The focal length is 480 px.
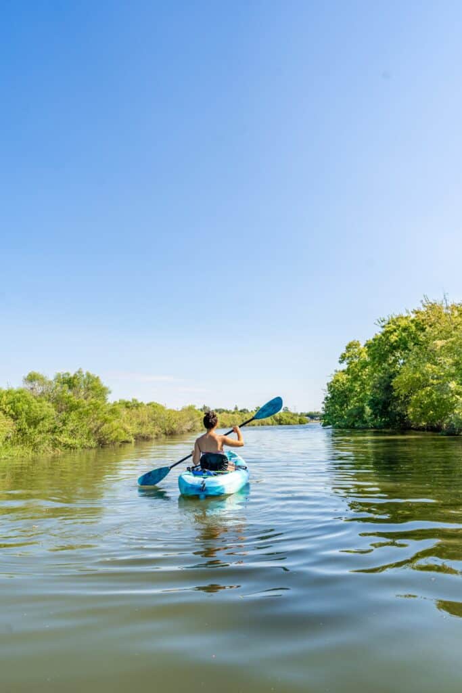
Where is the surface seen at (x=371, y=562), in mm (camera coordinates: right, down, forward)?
(1227, 1894, 4195)

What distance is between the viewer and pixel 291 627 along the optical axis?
9.32 feet

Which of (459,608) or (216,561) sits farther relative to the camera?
(216,561)

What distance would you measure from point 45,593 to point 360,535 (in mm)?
3308

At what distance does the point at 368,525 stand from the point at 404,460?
9.16 meters

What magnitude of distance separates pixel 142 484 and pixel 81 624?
7774mm

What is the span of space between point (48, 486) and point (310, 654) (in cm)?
931

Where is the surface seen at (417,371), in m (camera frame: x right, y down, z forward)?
(11.81, 1.56, 30.28)

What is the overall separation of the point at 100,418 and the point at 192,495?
20.1m

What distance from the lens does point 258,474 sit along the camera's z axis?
12.1 meters

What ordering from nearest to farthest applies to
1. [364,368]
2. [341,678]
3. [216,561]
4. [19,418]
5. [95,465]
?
[341,678]
[216,561]
[95,465]
[19,418]
[364,368]

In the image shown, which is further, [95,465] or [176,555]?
[95,465]

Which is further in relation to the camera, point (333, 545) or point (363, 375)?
point (363, 375)

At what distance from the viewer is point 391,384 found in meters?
37.1

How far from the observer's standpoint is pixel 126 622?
3.01 m

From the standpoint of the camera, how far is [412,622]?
2891 mm

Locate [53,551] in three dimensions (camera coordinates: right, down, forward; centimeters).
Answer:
(-185, 212, 497)

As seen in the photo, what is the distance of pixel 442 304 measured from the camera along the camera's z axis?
32281 mm

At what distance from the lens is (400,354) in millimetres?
36594

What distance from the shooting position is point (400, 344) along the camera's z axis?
36562 millimetres

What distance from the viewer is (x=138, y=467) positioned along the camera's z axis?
48.5 feet

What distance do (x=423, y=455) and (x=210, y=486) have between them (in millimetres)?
9984

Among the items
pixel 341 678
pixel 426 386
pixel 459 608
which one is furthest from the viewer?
pixel 426 386
